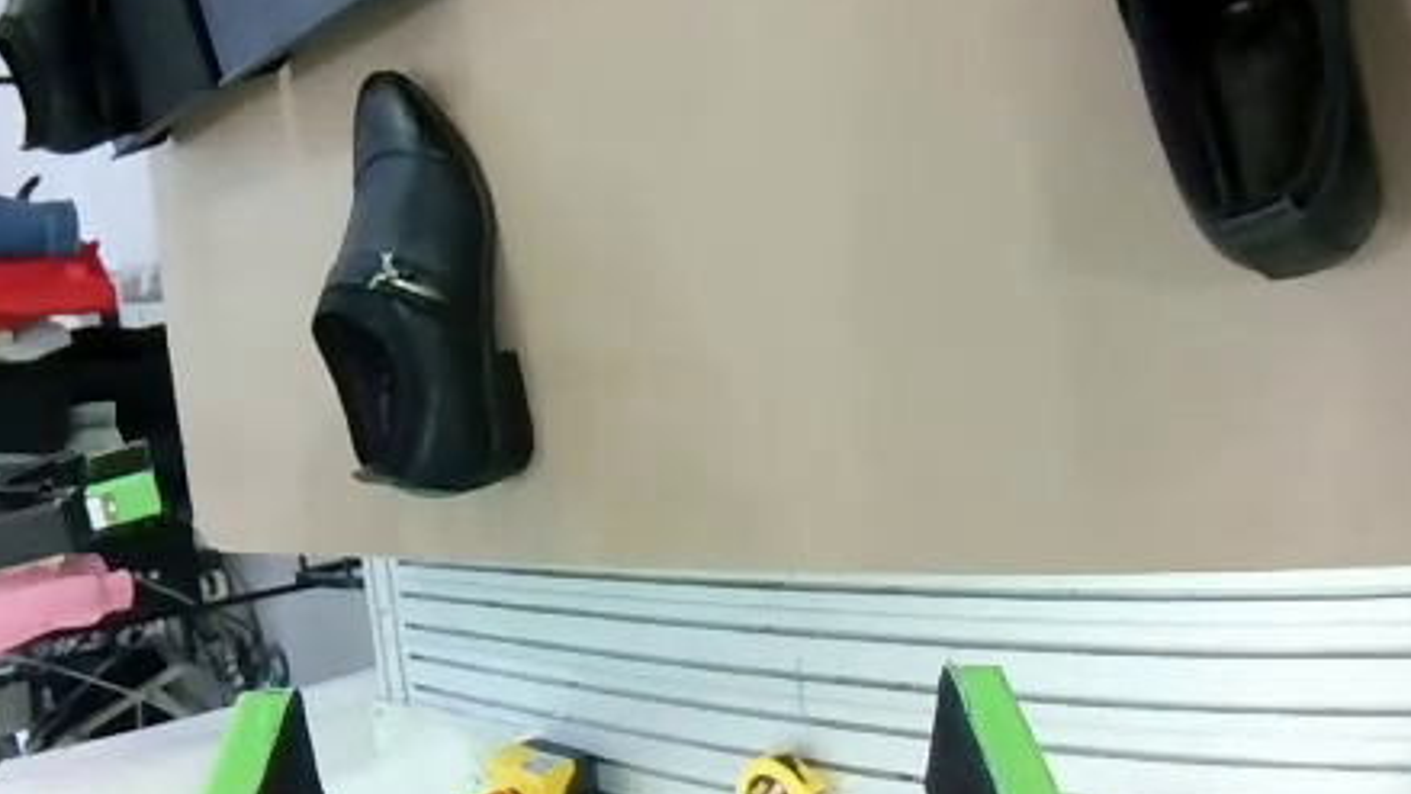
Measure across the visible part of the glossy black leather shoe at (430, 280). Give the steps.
True size ≈ 10.0 cm
Endpoints: (324, 299), (492, 270)
Size in pixels = √((492 - 324)² + (299 - 270)²) = 170 px
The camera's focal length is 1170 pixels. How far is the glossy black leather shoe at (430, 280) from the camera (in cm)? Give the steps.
Depth = focal length × true size / size in pixels = 1170 × 10.0 / 170 = 68.8 cm
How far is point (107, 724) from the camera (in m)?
3.304
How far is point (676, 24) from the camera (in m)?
0.580
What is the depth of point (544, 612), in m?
0.923
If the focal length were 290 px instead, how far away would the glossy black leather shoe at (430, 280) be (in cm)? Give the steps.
Depth = focal length × true size / size in pixels = 290 × 10.0 / 170 = 17.1 cm
